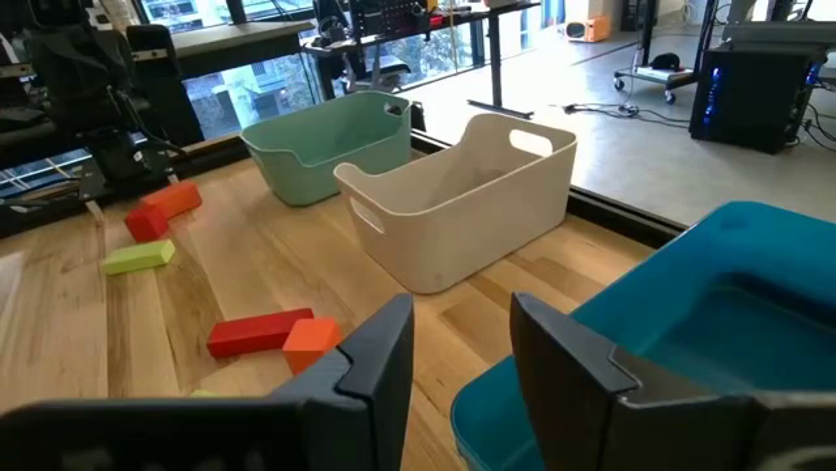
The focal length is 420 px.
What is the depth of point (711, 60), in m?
2.32
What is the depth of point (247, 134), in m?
0.55
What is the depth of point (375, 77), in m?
3.15
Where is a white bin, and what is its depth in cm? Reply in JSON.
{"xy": [448, 211], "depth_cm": 30.7}
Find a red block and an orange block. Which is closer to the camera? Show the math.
Red block: pixel (254, 334), depth ≈ 31.7 cm
Orange block: pixel (315, 338), depth ≈ 28.1 cm
Compare the depths: 28.1 < 31.7
Closer: orange block
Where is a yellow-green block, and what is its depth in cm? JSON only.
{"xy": [146, 255], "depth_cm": 43.7}
